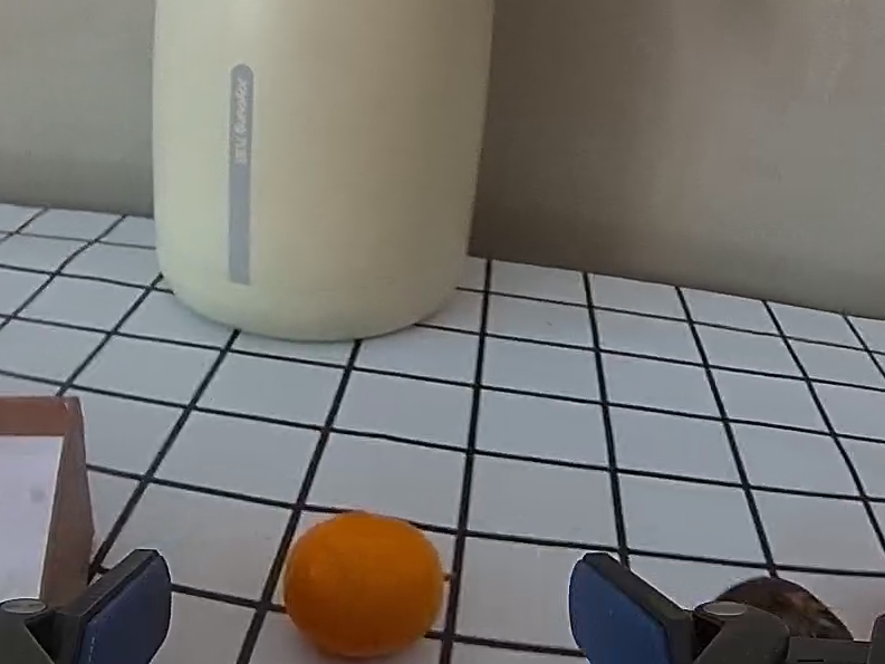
The smooth orange fruit @ (362, 579) has a width of 3.7 cm.
Seen from the camera, the smooth orange fruit @ (362, 579) lies at a depth of 18.2 cm.
